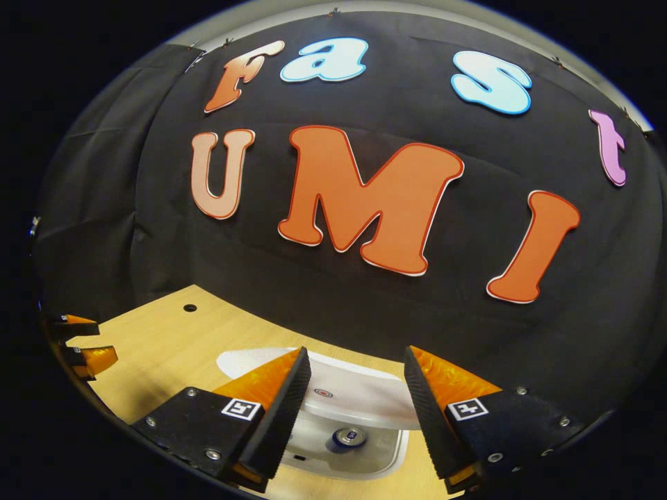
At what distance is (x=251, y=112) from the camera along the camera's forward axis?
17.22 inches

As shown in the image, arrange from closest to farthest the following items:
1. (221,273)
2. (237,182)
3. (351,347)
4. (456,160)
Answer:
1. (456,160)
2. (237,182)
3. (351,347)
4. (221,273)

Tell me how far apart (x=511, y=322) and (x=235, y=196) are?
2.693 ft

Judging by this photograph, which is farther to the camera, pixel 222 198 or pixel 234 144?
pixel 222 198

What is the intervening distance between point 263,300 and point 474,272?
619 millimetres

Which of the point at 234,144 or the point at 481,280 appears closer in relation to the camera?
the point at 481,280

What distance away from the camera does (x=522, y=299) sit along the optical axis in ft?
1.208

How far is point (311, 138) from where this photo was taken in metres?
0.415

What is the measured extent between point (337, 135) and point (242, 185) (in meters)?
0.287

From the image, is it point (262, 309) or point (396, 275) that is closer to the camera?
point (396, 275)

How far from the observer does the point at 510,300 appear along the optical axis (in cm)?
38.3

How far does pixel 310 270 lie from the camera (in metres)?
0.561

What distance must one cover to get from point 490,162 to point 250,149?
538mm

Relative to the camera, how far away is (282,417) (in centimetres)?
7.3

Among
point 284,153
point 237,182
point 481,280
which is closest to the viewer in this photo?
point 481,280

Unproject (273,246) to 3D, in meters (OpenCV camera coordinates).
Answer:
(-0.160, -0.010, 0.573)

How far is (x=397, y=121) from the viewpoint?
0.342 metres

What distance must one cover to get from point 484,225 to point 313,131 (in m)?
0.413

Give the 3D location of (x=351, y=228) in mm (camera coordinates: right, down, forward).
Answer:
(39, -53, 468)

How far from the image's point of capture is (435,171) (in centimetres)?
35.6

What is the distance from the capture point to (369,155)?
390 millimetres

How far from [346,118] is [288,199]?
0.243 m

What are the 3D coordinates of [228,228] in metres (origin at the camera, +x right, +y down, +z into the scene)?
(-0.316, -0.075, 0.612)
